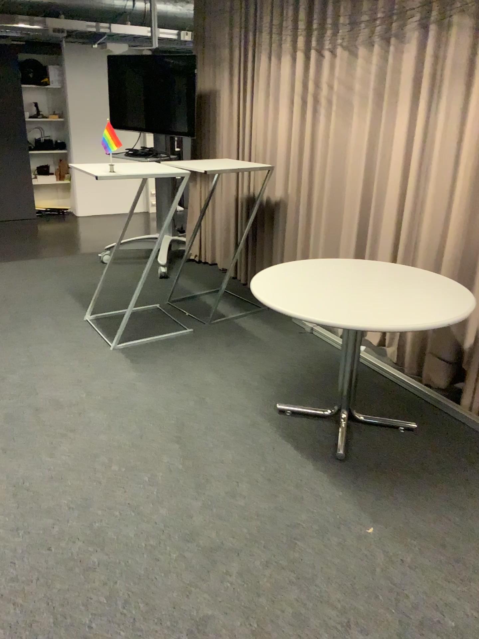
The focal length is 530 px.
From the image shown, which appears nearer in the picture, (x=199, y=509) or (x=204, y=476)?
(x=199, y=509)

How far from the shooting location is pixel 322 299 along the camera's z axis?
2291 mm

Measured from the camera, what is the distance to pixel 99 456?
2381 mm

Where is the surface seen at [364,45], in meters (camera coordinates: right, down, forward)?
(0.72, -1.54, 3.07)

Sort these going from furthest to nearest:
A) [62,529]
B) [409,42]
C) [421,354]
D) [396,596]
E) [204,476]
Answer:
[421,354] > [409,42] > [204,476] > [62,529] > [396,596]

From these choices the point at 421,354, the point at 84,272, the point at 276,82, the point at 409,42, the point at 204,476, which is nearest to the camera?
the point at 204,476

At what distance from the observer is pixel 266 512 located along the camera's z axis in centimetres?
208

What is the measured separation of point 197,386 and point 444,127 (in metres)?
1.90

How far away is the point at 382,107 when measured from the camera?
3.05m

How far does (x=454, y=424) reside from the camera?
8.74ft

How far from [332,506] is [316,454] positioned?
1.14 feet

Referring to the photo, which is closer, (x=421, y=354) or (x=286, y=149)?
(x=421, y=354)

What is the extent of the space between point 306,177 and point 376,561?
2.62 meters

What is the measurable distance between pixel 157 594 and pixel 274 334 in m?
2.17

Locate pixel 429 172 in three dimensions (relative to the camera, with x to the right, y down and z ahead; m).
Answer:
(1.01, -0.75, 2.84)

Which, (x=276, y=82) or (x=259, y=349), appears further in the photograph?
(x=276, y=82)

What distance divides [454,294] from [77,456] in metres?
1.81

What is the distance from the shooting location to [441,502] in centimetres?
216

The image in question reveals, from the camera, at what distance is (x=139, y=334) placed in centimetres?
367

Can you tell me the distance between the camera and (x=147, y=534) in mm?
1956

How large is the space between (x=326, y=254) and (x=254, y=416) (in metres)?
1.40

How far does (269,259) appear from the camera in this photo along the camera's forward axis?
429 cm

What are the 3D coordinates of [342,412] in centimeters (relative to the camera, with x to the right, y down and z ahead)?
(51, 49, 261)
